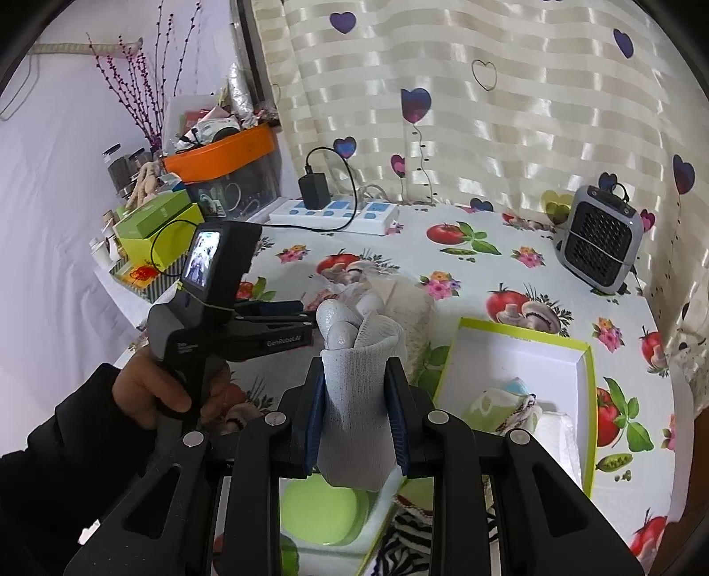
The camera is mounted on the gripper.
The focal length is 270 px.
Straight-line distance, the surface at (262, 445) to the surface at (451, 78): 18.7 inches.
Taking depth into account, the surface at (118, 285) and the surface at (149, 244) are 10.2 inches apart.
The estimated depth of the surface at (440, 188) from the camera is 18.9 inches.
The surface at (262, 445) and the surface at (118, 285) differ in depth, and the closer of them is the surface at (262, 445).
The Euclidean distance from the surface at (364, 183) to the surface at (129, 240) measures 22.8 inches.
